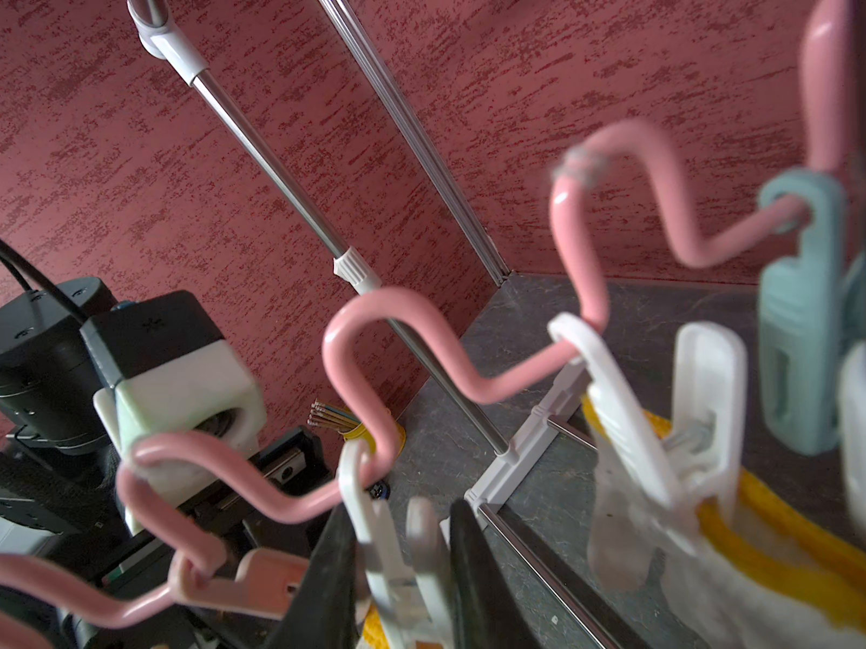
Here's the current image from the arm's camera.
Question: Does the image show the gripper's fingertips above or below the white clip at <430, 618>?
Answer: Above.

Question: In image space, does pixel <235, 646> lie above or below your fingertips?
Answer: Below.

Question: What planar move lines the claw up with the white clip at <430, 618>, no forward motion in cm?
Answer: Right: 0.6 cm, down: 0.9 cm.

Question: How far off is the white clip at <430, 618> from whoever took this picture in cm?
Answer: About 8.5 cm.

